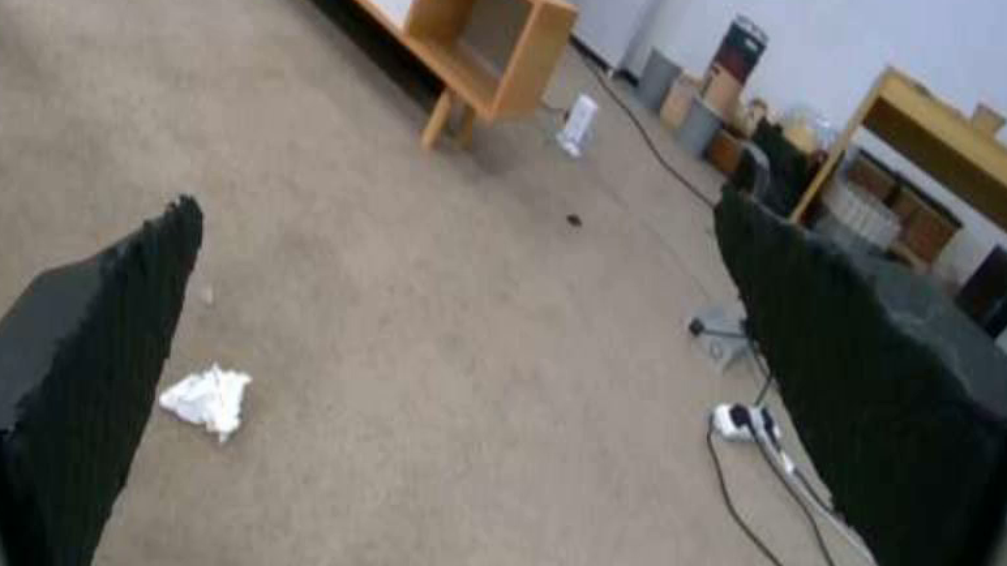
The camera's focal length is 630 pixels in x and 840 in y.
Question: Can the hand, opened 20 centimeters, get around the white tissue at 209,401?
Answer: yes

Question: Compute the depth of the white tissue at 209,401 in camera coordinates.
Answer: 719 millimeters

